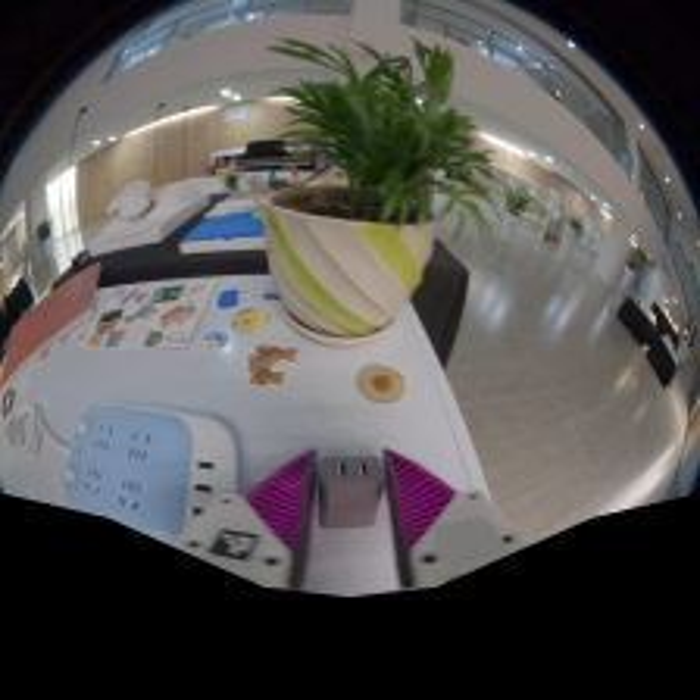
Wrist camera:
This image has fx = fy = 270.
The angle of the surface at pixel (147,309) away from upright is 89 deg.
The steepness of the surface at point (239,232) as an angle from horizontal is 2 deg.
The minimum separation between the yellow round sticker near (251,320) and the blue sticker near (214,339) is 1.9 centimeters.
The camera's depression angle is 43 deg.
